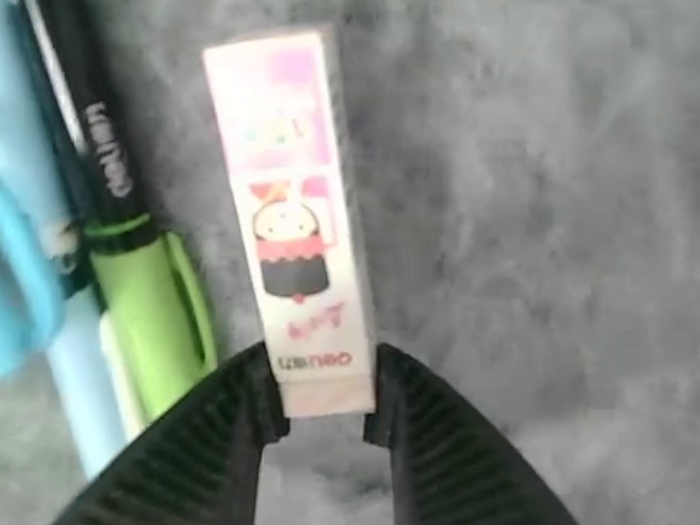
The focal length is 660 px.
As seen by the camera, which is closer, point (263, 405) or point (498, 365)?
point (263, 405)

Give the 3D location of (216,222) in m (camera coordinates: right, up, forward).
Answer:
(-0.025, 0.007, 0.122)

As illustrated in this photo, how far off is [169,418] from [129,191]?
38 millimetres

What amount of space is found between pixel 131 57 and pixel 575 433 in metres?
0.11

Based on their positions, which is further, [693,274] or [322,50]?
[693,274]

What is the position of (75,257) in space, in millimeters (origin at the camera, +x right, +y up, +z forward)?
(-47, 1, 115)

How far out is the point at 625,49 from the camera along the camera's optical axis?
108 mm

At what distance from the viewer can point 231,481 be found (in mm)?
93

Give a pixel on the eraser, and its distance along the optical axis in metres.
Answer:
(288, 216), 0.101 metres

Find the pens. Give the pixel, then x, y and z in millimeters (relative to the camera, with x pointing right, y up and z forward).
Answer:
[141, 311], at (-37, -9, 118)

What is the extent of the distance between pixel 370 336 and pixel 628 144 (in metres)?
0.06

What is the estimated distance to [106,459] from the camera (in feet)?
0.44

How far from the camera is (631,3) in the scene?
105 mm

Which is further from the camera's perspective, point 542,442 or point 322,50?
point 542,442

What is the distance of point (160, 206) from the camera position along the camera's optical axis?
0.397ft

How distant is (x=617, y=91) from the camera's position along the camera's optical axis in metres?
0.11

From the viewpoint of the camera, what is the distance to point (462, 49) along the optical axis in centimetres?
10.9

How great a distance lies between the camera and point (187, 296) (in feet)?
0.40

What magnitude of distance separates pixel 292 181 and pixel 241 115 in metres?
0.01
